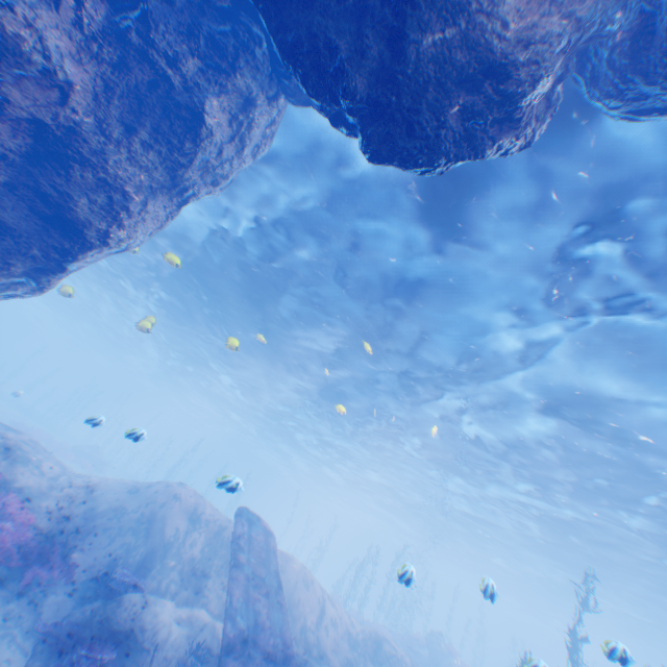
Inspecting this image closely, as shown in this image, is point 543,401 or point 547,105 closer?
point 547,105

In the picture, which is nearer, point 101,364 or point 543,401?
point 543,401

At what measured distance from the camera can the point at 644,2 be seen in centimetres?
429

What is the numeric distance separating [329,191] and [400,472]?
27.2 metres

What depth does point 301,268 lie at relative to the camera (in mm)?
14586

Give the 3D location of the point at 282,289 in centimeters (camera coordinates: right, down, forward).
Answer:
(-251, -220, 1655)

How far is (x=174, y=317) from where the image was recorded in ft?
90.0

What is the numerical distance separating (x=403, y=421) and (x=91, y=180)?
19866 mm

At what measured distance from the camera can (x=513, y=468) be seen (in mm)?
19578

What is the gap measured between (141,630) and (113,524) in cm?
400

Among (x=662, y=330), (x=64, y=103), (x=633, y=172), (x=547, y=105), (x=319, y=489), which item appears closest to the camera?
(x=547, y=105)

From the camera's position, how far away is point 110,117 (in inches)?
257

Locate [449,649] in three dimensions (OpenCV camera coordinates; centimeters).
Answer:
(781, 2125, 2241)

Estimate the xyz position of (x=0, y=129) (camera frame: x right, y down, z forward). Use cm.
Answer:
(-572, -350, 573)

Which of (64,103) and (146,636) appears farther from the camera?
(146,636)

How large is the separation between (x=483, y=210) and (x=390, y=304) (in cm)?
543

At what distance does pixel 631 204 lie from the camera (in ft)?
24.2

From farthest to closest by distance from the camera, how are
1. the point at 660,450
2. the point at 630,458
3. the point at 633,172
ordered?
the point at 630,458, the point at 660,450, the point at 633,172

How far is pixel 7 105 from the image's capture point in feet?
17.9

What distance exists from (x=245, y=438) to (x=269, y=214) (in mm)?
52915

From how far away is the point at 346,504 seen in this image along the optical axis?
62.8 metres

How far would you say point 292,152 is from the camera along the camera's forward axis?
10.4 meters

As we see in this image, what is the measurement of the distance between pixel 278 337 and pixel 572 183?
648 inches
